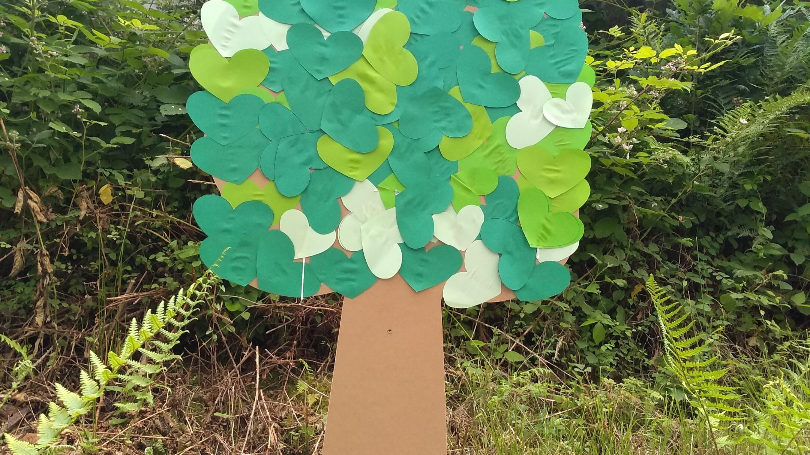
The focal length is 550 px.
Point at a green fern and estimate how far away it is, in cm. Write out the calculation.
Location: (693, 363)
Opposite edges: (650, 275), (726, 424)
Span in the image = √((726 - 650)² + (424 - 275)²) = 167 px
True span ≈ 31.2 cm
Distance from the camera = focal length · true span / span in the image = 550 · 31.2 / 167 = 102.8 cm
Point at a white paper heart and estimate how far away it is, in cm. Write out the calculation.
Location: (530, 114)
Opposite edges: (522, 147), (537, 78)
Span in the image = √((537 - 522)² + (147 - 78)²) = 71 px
True span ≈ 14.3 cm
Distance from the camera = focal length · true span / span in the image = 550 · 14.3 / 71 = 110.8 cm
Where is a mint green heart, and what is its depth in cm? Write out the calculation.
Location: (228, 70)
Opposite edges: (189, 69), (267, 72)
Span in the image = √((267 - 189)² + (72 - 69)²) = 78 px
True span ≈ 14.4 cm
Distance from the camera = focal length · true span / span in the image = 550 · 14.4 / 78 = 101.5 cm
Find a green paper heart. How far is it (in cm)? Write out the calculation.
Location: (231, 236)
Opposite edges: (224, 198), (240, 285)
Span in the image = √((240 - 224)² + (285 - 198)²) = 88 px
True span ≈ 16.4 cm
Distance from the camera = focal length · true span / span in the image = 550 · 16.4 / 88 = 102.5 cm
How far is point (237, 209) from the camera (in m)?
1.015
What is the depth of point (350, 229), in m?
1.051
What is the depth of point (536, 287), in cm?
110.9
